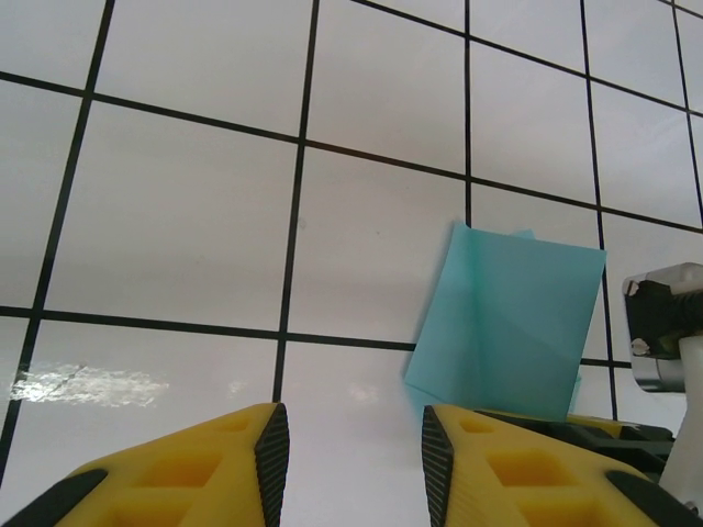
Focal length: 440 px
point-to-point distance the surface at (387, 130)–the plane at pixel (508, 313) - 4.7 inches
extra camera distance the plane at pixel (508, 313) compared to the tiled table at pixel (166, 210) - 1.4 inches
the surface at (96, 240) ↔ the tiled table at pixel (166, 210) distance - 1.2 inches
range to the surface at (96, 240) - 7.3 inches
